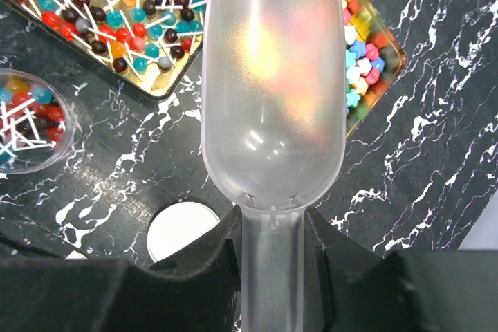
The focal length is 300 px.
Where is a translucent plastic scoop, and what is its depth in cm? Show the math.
Location: (274, 65)
Edges: (206, 166), (339, 166)
Size in pixels = 339 - 206 = 133 px
Physical size ~ 5.0 cm
Depth = focal length * physical size / size in pixels = 300 * 5.0 / 133 = 11.3 cm
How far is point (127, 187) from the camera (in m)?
0.33
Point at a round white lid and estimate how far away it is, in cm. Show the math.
Location: (186, 219)
Edges: (146, 245), (207, 206)
Size in pixels = sqrt((207 - 146)**2 + (245 - 206)**2) = 72 px
Physical size ~ 7.8 cm
Depth = focal length * physical size / size in pixels = 300 * 7.8 / 72 = 32.5 cm
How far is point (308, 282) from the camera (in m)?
0.09
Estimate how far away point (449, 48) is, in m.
0.48
